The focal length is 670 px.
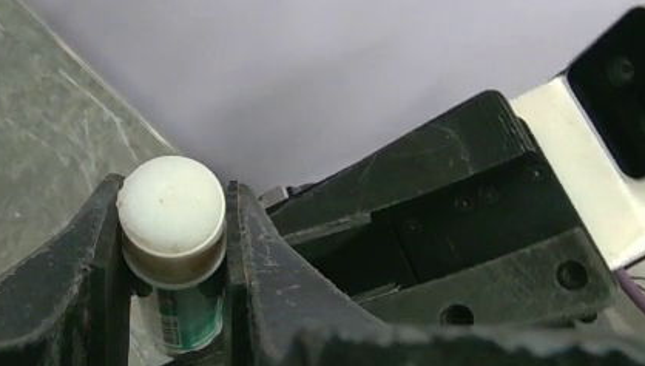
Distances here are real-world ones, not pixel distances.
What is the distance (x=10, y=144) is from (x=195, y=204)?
0.64 m

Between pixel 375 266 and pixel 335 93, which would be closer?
pixel 375 266

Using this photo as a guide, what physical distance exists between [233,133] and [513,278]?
2.434ft

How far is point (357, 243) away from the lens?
0.746ft

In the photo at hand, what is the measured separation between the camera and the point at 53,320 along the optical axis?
0.07m

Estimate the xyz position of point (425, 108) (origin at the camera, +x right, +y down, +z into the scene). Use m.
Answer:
(0.124, -0.094, 0.855)

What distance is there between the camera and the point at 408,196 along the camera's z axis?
20.1 centimetres

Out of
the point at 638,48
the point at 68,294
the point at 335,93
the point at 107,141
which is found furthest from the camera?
the point at 335,93

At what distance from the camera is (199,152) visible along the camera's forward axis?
36.77 inches

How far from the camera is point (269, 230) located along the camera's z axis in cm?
11.1

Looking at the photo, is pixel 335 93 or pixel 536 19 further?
pixel 335 93

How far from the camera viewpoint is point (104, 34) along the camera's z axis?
2.826 feet

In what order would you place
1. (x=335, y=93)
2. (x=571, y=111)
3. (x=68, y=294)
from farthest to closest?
(x=335, y=93) > (x=571, y=111) > (x=68, y=294)

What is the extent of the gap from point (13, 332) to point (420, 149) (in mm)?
152

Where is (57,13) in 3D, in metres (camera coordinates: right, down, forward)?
(-0.362, -0.232, 0.856)

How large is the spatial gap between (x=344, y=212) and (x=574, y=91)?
0.09m

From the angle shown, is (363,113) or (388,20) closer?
(388,20)

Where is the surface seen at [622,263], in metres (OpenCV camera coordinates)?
(0.086, 0.022, 0.214)

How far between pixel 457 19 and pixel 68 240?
747 mm

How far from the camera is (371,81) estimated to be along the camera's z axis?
0.84 m

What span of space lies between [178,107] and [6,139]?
0.28 m

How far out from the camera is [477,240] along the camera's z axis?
215mm

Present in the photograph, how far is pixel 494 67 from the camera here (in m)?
0.82
